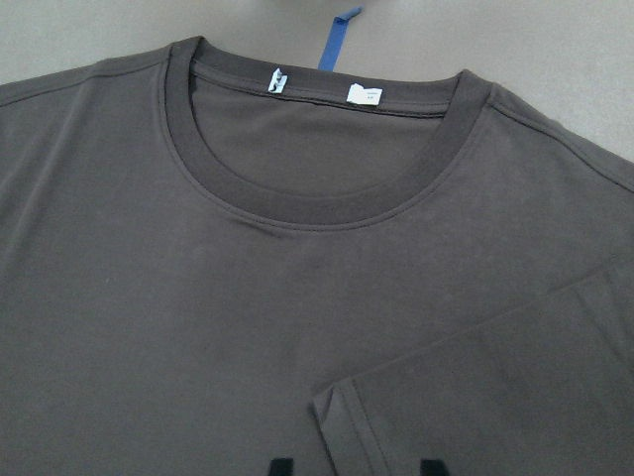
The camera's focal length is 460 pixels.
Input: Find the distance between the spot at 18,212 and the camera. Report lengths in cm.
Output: 27.8
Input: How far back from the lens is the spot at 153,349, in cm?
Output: 23.9
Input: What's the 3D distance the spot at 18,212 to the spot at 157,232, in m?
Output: 0.092
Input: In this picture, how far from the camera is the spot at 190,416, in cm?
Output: 22.6
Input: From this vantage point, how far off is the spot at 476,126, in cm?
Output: 26.0
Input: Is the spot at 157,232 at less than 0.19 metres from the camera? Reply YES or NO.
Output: NO
